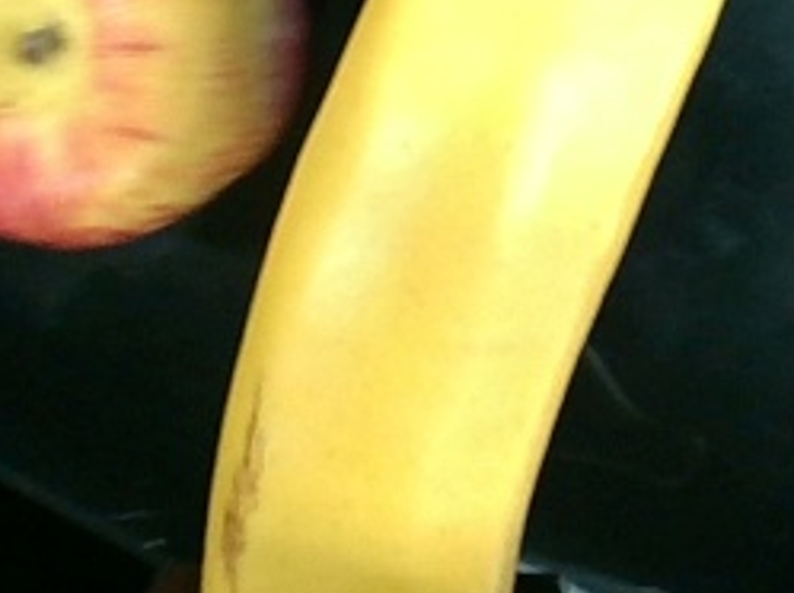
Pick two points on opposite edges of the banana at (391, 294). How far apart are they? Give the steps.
Actual span ≈ 3.5 cm
Edge pixels: (265, 262), (580, 343)
Apparent span = sqrt((580 - 265)^2 + (343 - 262)^2) = 325 px
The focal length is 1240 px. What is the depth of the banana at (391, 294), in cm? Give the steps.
Distance = focal length * actual span / apparent span = 1240 * 3.5 / 325 = 13.4 cm
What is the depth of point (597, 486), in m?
0.270
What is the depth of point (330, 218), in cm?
12.8
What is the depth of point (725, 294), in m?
0.257
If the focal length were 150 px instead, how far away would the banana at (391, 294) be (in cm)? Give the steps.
Distance = focal length * actual span / apparent span = 150 * 3.5 / 325 = 1.6 cm
